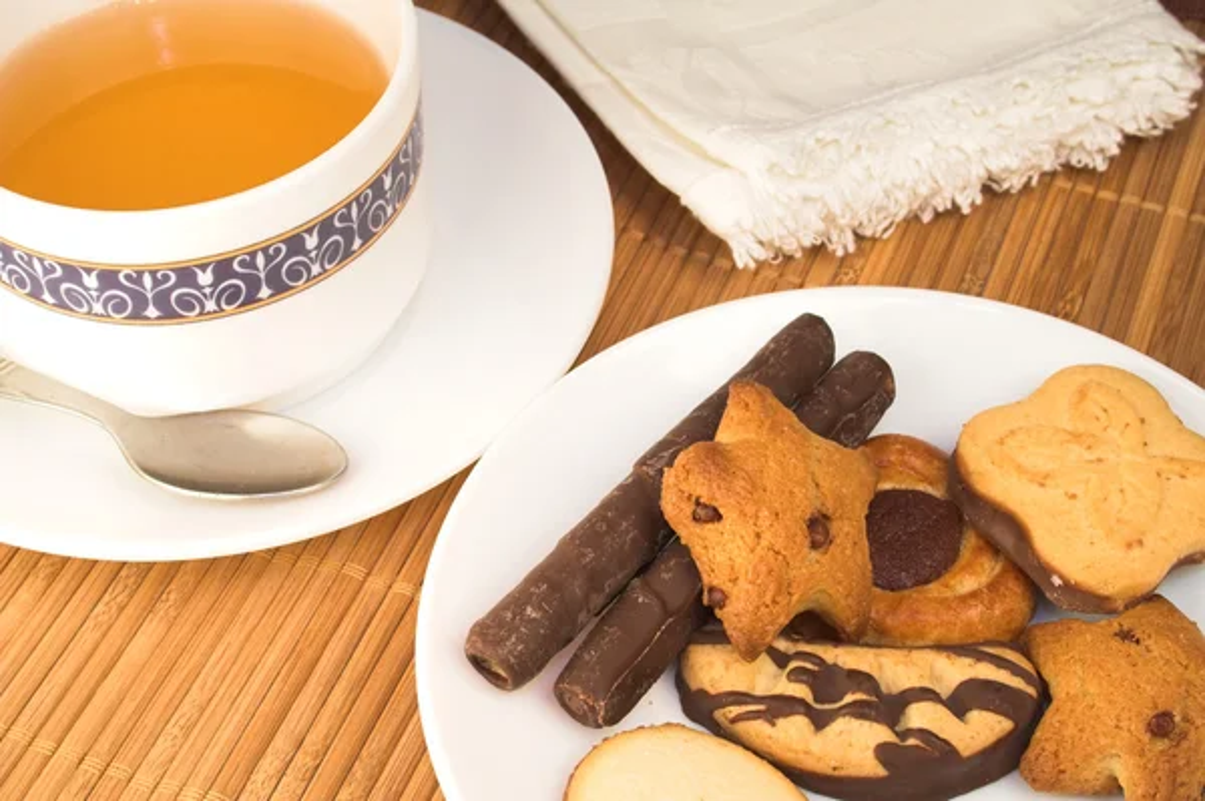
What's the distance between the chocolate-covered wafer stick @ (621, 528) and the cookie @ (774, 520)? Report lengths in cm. 2.9cm
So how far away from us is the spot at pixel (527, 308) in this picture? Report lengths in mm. 444mm
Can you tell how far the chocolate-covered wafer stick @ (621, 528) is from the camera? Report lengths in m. 0.401m
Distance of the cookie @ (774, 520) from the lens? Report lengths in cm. 39.1cm
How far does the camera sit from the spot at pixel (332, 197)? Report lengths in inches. 15.5in
